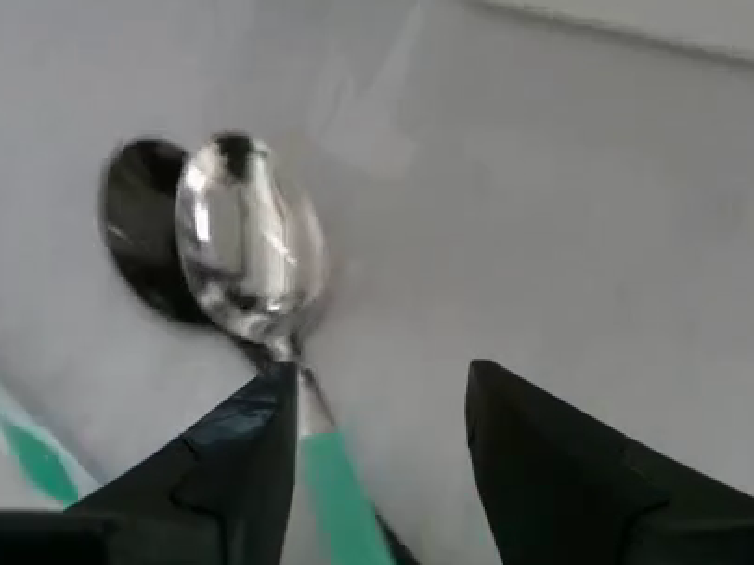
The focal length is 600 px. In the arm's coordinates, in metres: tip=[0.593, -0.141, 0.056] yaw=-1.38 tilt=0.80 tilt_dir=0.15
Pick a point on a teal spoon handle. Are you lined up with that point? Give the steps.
Teal spoon handle: at (363, 562)
Going straight down, the gripper lands at: (349, 454)
Gap right in the picture ≈ 0.003 m
Gap up in the picture ≈ -0.026 m
Picture right, in the arm's axes = (cos(yaw), sin(yaw)) = (cos(-1.38), sin(-1.38)) = (0.190, -0.982)
Picture up, in the arm's axes = (-sin(yaw), cos(yaw)) = (0.982, 0.190)
Move = gap right × picture right + gap up × picture up = 0.003 × (0.190, -0.982) + (-0.026) × (0.982, 0.190) = (-0.025, -0.008) m
Target = tip + move = (0.593, -0.141) + (-0.025, -0.008) = (0.568, -0.149) m
Length of the move = √((-0.025)² + (-0.008)²) = 0.026 m
Lined up (within 0.02 m)? 0.026 ≥ 0.02, so no
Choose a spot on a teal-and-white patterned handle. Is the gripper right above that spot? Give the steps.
Teal-and-white patterned handle: at (52, 471)
Going straight down, the gripper lands at: (349, 454)
Gap right in the picture ≈ -0.078 m
Gap up in the picture ≈ -0.004 m
Picture right, in the arm's axes = (cos(yaw), sin(yaw)) = (cos(-1.38), sin(-1.38)) = (0.190, -0.982)
Picture up, in the arm's axes = (-sin(yaw), cos(yaw)) = (0.982, 0.190)
Move = gap right × picture right + gap up × picture up = -0.078 × (0.190, -0.982) + (-0.004) × (0.982, 0.190) = (-0.019, 0.076) m
Target = tip + move = (0.593, -0.141) + (-0.019, 0.076) = (0.574, -0.065) m
Length of the move = √((-0.019)² + 0.076²) = 0.078 m
Lined up (within 0.02 m)? 0.078 ≥ 0.02, so no
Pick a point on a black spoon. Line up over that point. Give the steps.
Black spoon: at (143, 171)
Going straight down, the gripper lands at: (349, 454)
Gap right in the picture ≈ -0.064 m
Gap up in the picture ≈ 0.086 m
Picture right, in the arm's axes = (cos(yaw), sin(yaw)) = (cos(-1.38), sin(-1.38)) = (0.190, -0.982)
Picture up, in the arm's axes = (-sin(yaw), cos(yaw)) = (0.982, 0.190)
Move = gap right × picture right + gap up × picture up = -0.064 × (0.190, -0.982) + 0.086 × (0.982, 0.190) = (0.072, 0.079) m
Target = tip + move = (0.593, -0.141) + (0.072, 0.079) = (0.665, -0.062) m
Length of the move = √(0.072² + 0.079²) = 0.107 m
Lined up already (within 0.02 m)? 0.107 ≥ 0.02, so no
